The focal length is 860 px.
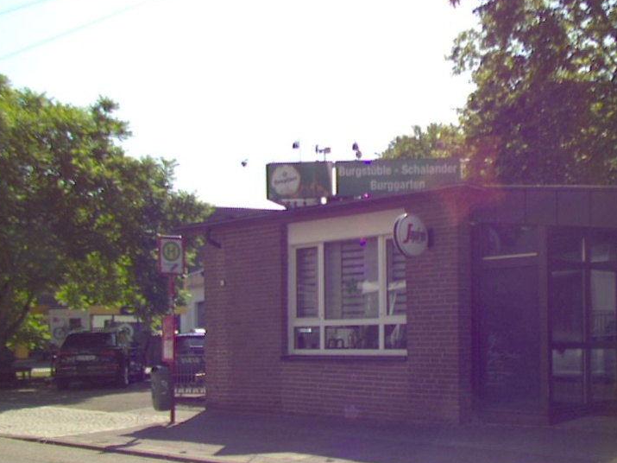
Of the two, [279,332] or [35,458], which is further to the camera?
[279,332]

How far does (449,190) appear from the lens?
12116 millimetres

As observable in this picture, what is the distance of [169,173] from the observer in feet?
90.8

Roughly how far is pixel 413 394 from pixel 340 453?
2.38m

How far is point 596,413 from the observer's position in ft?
39.8

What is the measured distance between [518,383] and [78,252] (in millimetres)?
15104

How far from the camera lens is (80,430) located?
14.7 m

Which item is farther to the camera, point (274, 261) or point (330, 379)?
point (274, 261)

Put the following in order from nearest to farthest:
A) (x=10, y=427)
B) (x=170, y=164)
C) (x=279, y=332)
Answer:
(x=279, y=332), (x=10, y=427), (x=170, y=164)

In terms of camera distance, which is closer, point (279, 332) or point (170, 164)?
point (279, 332)

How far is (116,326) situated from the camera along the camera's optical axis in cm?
7100

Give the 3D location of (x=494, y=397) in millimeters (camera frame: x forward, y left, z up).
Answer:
(12090, -2672, -2318)

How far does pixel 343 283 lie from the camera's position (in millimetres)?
14521

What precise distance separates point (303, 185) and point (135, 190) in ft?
39.9

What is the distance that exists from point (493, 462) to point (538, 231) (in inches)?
140

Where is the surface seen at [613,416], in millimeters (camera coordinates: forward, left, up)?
(11947, -4364, -2566)

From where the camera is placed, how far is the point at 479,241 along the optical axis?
40.9ft

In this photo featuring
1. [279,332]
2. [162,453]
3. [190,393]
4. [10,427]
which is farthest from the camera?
[190,393]

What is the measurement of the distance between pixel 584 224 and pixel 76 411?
11420 mm

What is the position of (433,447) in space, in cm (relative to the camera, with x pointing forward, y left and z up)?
(1069, -159, -266)

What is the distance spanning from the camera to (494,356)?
12114 millimetres

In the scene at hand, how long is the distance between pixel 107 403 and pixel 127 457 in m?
8.26

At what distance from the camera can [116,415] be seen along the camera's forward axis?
1698 centimetres
